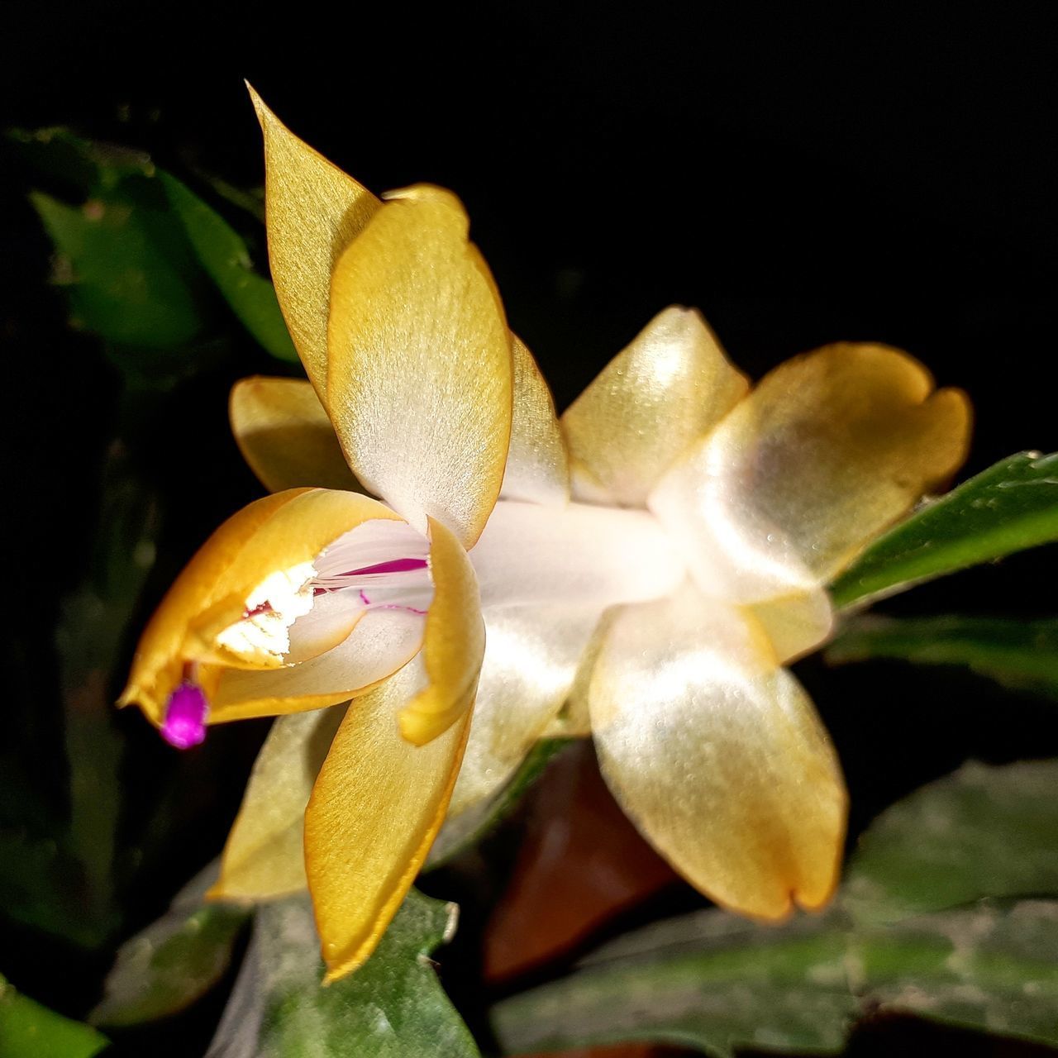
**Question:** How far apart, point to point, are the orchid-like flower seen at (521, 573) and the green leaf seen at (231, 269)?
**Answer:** 3.7 centimetres

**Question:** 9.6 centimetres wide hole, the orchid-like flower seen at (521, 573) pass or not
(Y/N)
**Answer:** Y

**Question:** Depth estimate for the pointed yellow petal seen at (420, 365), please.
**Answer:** 9.9 centimetres

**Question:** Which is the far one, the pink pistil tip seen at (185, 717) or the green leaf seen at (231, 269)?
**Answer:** the green leaf

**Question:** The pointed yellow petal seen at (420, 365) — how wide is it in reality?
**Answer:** 1.2 centimetres

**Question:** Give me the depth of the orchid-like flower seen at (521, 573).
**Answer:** 11.1 centimetres

